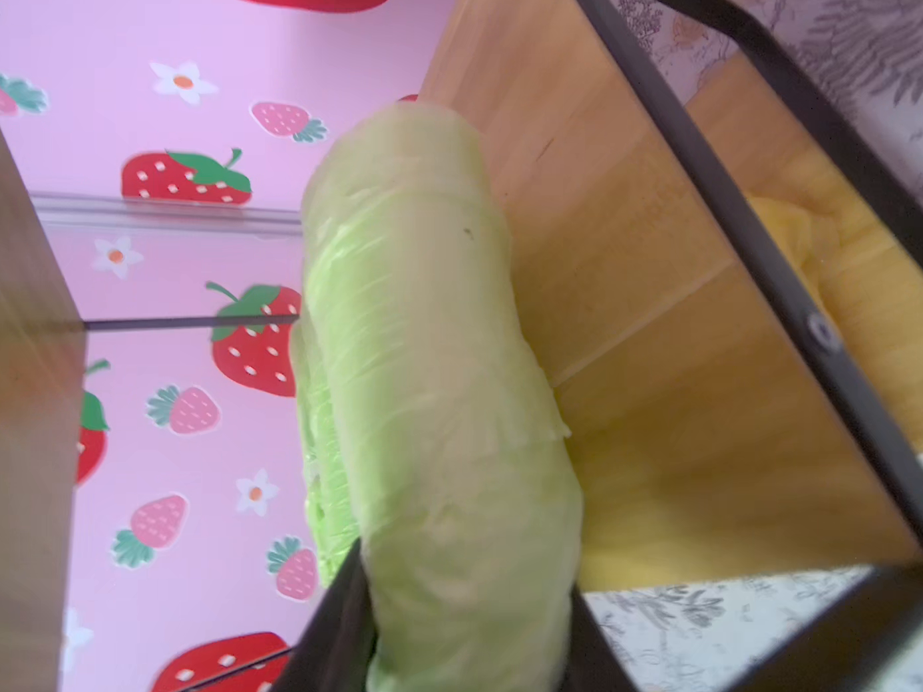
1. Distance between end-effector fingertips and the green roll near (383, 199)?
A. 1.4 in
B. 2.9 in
B
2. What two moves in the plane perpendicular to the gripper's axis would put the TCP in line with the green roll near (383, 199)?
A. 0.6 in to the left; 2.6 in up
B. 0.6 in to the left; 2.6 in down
A
